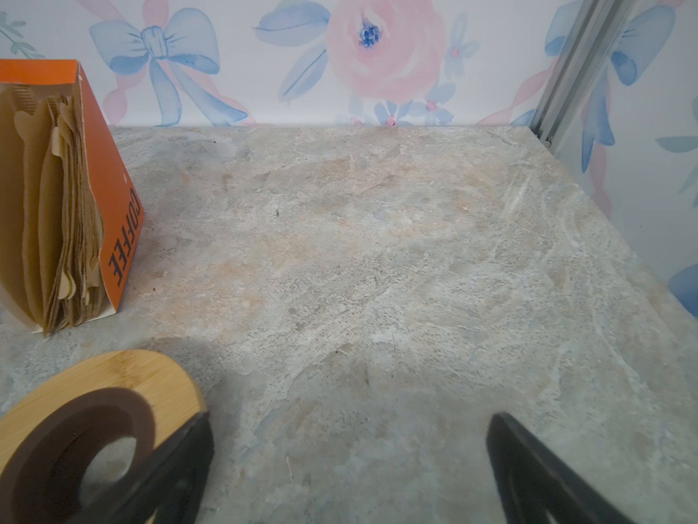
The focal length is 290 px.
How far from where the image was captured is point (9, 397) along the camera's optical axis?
0.566ft

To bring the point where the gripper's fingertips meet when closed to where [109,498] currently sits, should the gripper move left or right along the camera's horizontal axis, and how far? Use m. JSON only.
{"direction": "left", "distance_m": 0.046}

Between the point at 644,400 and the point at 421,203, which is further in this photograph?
the point at 421,203

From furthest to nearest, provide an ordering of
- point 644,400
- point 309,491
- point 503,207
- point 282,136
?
point 282,136, point 503,207, point 644,400, point 309,491

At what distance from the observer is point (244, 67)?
14.59 inches

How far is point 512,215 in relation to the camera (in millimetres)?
276

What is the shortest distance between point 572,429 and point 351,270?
0.17m

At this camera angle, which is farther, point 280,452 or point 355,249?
point 355,249

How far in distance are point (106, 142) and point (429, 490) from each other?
29.0 cm

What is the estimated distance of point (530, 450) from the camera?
0.07 m

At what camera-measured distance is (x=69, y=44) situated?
34.9cm

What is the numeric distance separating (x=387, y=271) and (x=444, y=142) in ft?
0.69

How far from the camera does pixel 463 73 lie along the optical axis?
0.38 m

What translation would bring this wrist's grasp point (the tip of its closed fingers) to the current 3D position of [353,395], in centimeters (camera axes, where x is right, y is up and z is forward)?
(0.3, -2.4, 8.0)

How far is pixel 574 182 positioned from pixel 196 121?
18.79 inches

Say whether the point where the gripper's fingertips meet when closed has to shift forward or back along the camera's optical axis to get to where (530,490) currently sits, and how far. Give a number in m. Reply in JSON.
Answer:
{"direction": "back", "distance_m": 0.018}

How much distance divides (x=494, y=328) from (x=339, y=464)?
0.13 metres

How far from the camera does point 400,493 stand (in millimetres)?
145

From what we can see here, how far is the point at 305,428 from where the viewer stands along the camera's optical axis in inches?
6.42

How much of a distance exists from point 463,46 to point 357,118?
15.4cm

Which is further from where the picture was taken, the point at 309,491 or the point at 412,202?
the point at 412,202

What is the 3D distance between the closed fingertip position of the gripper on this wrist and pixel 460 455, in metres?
0.10

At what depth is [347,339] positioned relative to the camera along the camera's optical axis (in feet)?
0.65

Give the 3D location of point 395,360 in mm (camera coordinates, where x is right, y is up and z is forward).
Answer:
(30, -59, 188)

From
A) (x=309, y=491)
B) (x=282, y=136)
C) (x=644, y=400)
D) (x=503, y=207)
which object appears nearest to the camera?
(x=309, y=491)

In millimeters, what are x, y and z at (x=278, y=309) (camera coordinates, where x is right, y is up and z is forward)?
(-51, -32, 211)

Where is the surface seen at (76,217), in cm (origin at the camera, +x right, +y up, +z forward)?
(-16.7, 2.6, 18.1)
